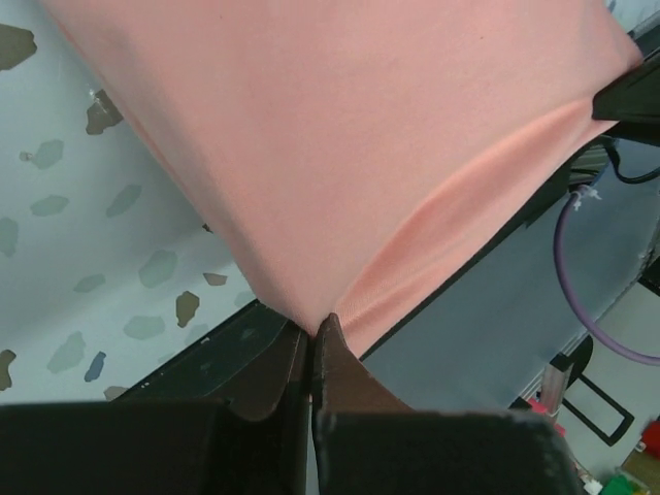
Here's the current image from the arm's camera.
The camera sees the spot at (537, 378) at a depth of 678 mm.
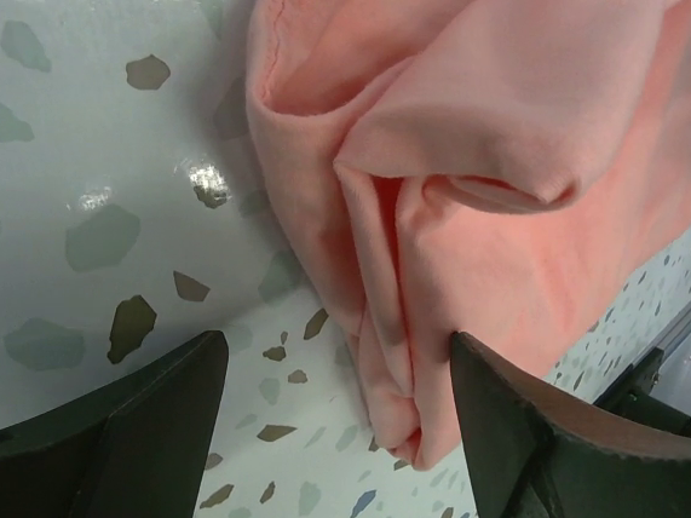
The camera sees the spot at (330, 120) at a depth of 108 mm.
